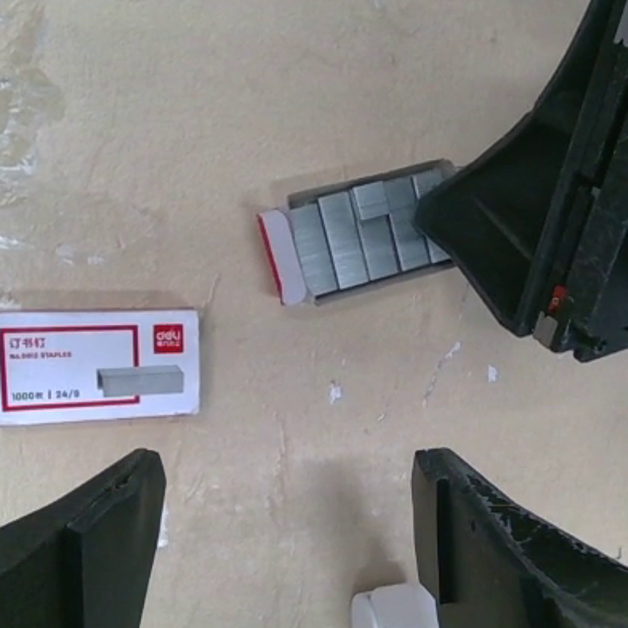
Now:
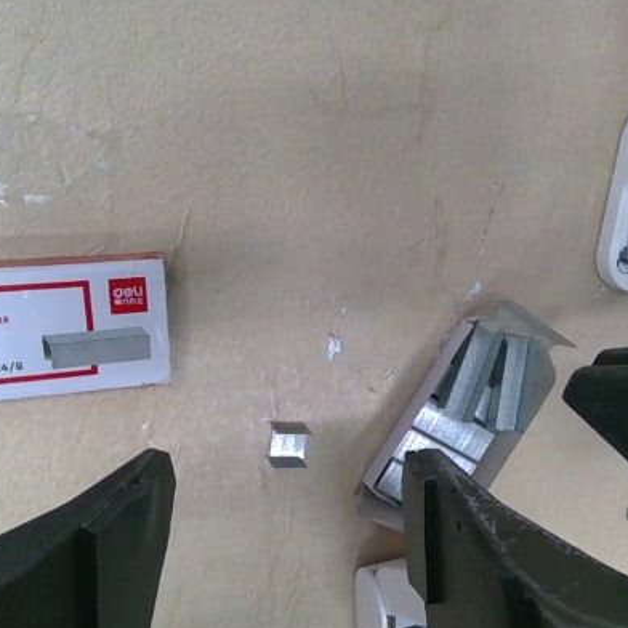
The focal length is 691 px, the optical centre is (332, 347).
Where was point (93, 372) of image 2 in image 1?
[135, 402]
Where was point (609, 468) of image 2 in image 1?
[580, 513]
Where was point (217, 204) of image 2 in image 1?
[241, 269]
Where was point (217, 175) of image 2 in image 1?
[242, 246]
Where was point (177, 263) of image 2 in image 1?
[207, 316]
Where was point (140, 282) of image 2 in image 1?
[178, 328]
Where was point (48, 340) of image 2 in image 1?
[102, 373]
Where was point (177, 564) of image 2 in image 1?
[193, 583]
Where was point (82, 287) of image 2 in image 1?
[132, 330]
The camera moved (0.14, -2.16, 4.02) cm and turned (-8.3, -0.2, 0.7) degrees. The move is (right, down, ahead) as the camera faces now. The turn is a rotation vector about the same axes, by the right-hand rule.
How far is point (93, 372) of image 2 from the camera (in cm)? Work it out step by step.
Match in image 1: (135, 402)
Lens distortion: small
Without the rotation = (135, 402) rotated by (8.3, 0.2, -0.7) degrees = (138, 304)
Parallax in y = 304 - 372 = -68 px
Pixels from centre = 304 - 347 = -43 px
Depth = (focal length · move down - pixels from centre · move ahead) / parallax = (691 · (-2.16) - (-43) · 4.02) / (-68) = (-1492.56 - (-172.86)) / (-68) = -1319.7 / (-68) = 19.4 cm
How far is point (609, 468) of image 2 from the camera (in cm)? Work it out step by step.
Match in image 1: (580, 513)
Lens distortion: small
Without the rotation = (580, 513) rotated by (8.3, 0.2, -0.7) degrees = (578, 407)
Parallax in y = 407 - 468 = -61 px
Pixels from centre = 407 - 347 = 60 px
Depth = (focal length · move down - pixels from centre · move ahead) / parallax = (691 · (-2.16) - 60 · 4.02) / (-61) = (-1492.56 - 241.2) / (-61) = -1733.76 / (-61) = 28.4 cm
